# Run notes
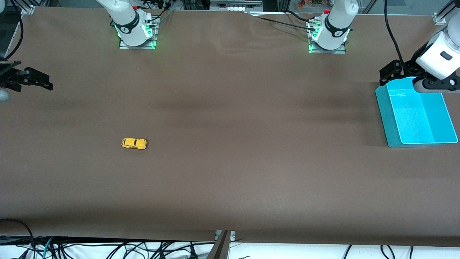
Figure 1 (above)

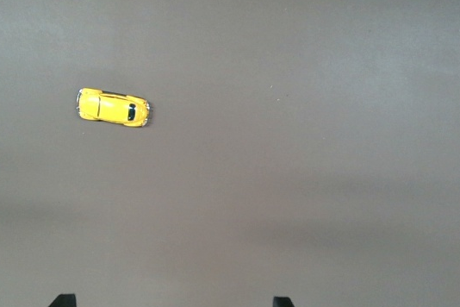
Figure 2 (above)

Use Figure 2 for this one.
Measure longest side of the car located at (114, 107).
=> 11.0 centimeters
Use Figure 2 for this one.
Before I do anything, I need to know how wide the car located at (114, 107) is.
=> 4.1 centimeters
